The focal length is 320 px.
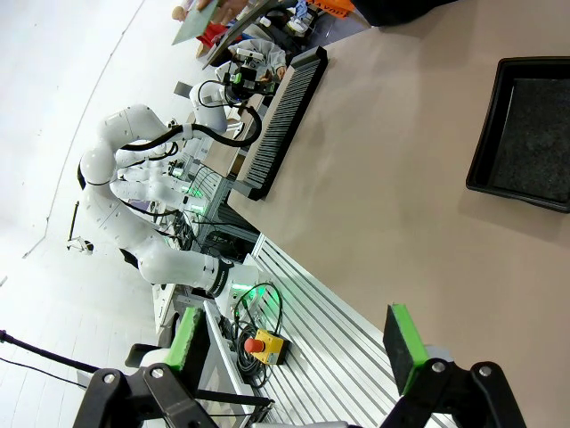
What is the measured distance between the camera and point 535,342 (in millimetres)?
220

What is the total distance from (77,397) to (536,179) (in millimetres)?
3387

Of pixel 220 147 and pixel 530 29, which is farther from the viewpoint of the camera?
pixel 220 147

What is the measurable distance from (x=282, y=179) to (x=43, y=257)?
194.28 inches

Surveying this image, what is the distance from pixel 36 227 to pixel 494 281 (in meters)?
6.055

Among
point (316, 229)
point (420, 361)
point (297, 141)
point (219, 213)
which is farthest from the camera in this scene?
point (219, 213)

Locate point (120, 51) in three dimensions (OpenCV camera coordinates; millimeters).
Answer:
(-2542, -2614, 3996)

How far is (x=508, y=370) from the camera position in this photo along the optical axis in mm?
234

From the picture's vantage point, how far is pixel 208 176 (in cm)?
237.3

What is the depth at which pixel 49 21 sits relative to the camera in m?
3.309

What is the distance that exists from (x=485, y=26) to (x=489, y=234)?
0.353 m

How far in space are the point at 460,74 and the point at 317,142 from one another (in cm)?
38.4

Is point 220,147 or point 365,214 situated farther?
point 220,147

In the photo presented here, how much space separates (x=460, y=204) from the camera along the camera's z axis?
357 mm

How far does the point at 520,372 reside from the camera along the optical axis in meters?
0.222

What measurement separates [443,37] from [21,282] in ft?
15.593

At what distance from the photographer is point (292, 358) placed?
0.773 meters

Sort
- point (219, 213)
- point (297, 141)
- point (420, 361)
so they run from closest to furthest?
point (420, 361), point (297, 141), point (219, 213)

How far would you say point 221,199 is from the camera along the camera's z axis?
2.093 m

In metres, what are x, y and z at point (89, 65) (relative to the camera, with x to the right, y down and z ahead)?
(-3.022, -2.394, 3.874)

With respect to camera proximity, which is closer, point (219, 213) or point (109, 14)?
point (219, 213)

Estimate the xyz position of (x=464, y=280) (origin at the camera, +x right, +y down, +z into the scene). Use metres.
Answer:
(0.202, 0.067, 0.319)

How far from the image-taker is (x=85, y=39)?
12.135 feet
